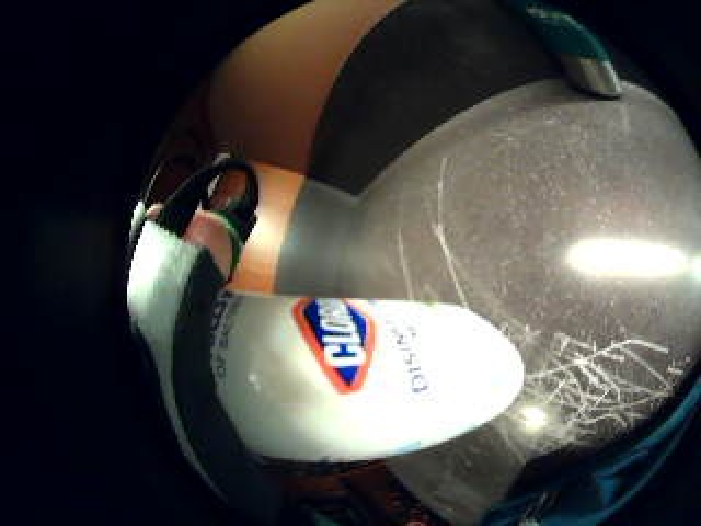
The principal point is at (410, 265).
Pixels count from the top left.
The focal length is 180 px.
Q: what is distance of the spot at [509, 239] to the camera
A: 153 mm.
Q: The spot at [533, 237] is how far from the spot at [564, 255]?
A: 33 mm.
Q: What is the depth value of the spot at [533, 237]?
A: 133 mm.
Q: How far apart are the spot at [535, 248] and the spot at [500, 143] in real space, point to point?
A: 143 mm.
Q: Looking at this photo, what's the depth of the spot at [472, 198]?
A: 196 mm.
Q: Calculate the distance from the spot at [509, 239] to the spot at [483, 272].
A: 41 mm.
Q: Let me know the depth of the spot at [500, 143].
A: 171 mm.
